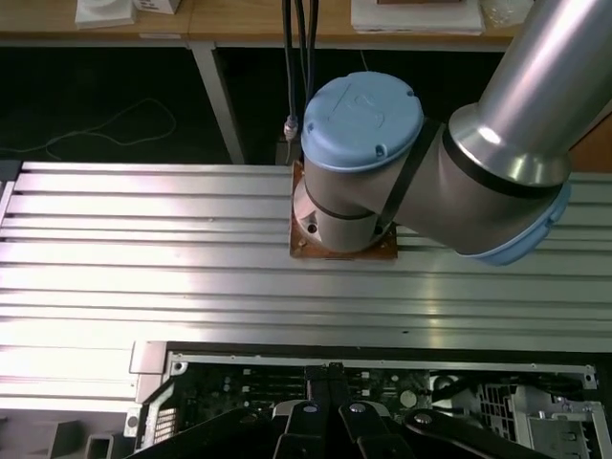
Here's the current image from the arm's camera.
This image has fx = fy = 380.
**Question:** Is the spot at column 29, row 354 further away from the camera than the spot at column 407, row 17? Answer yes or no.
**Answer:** No

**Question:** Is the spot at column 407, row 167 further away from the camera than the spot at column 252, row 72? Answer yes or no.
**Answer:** No

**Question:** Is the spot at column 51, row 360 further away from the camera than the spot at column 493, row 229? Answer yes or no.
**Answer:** Yes

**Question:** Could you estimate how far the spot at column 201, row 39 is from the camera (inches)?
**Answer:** 35.5 inches from the camera.

